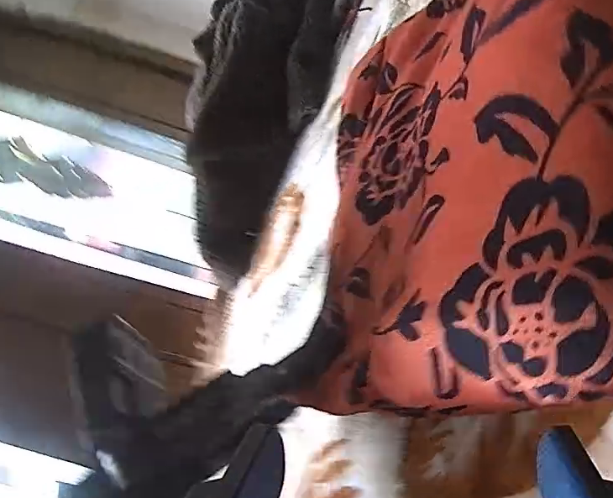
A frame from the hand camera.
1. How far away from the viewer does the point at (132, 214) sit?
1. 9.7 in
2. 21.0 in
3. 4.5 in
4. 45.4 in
4.
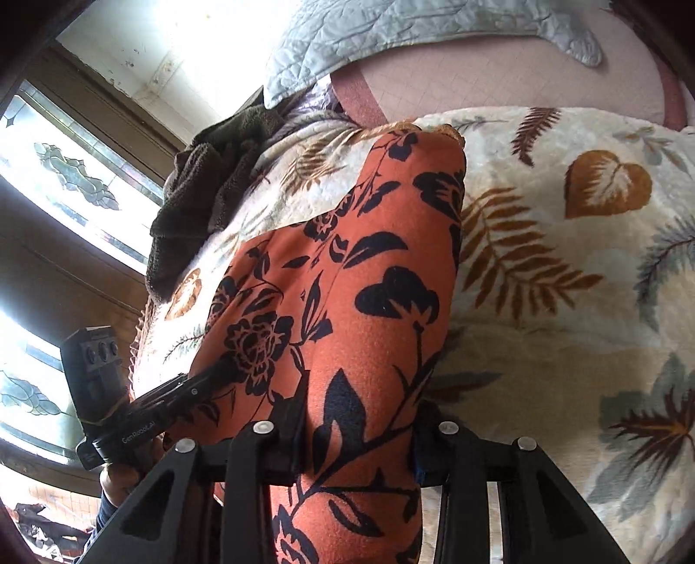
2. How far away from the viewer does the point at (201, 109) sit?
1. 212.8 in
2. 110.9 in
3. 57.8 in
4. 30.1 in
4.
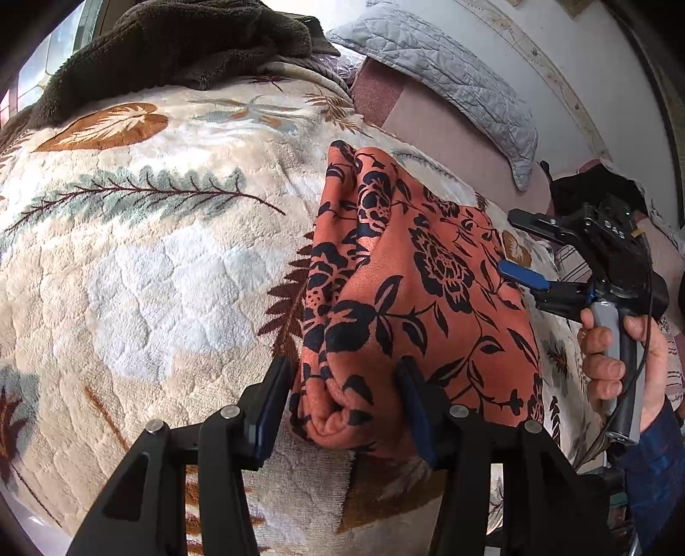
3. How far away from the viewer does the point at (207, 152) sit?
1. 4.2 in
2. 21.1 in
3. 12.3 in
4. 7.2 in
4.
